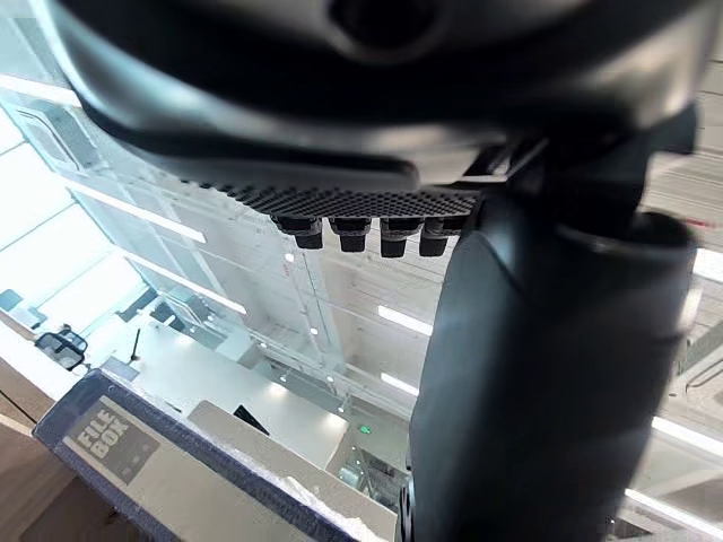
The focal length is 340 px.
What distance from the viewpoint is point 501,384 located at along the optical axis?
48 millimetres

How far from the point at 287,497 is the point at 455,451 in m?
0.105

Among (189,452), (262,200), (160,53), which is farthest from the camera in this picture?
(189,452)

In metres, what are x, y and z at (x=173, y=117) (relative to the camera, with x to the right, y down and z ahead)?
(-0.027, -0.023, 0.044)

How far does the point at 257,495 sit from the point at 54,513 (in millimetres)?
193

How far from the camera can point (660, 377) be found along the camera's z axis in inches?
1.60

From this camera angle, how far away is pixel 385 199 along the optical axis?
69 millimetres

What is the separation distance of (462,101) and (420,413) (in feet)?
0.183

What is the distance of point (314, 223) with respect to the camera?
0.368ft

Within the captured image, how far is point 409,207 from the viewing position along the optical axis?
76 millimetres

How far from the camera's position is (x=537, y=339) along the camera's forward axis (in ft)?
0.145

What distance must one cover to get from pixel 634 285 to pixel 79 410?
0.216m

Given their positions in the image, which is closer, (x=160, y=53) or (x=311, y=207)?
(x=160, y=53)

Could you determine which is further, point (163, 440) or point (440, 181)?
point (163, 440)

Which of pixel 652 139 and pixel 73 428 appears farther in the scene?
pixel 73 428

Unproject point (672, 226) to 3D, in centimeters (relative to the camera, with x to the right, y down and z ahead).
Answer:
(3.6, -0.8, 4.0)

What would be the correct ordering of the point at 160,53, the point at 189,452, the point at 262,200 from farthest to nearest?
the point at 189,452, the point at 262,200, the point at 160,53

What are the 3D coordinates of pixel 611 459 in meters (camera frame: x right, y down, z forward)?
(0.030, 0.022, 0.043)

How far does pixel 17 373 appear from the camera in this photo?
0.892 ft

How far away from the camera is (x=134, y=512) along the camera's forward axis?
132 mm

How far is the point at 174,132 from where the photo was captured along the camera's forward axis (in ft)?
0.152

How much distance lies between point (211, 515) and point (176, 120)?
142 mm

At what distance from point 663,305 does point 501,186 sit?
0.088 feet
